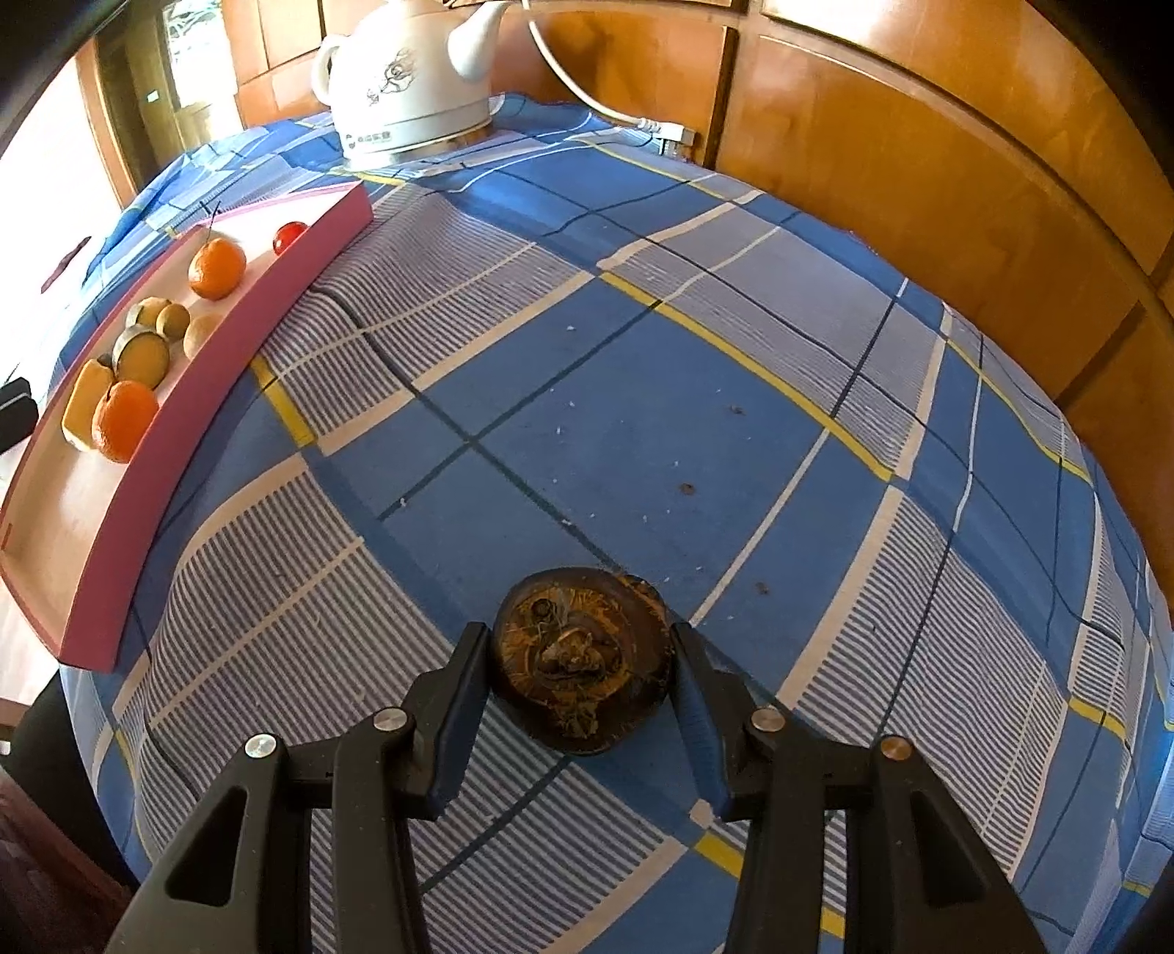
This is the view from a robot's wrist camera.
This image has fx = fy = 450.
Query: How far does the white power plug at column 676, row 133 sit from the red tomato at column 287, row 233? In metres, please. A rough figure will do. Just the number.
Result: 0.32
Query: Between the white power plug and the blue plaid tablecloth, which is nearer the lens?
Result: blue plaid tablecloth
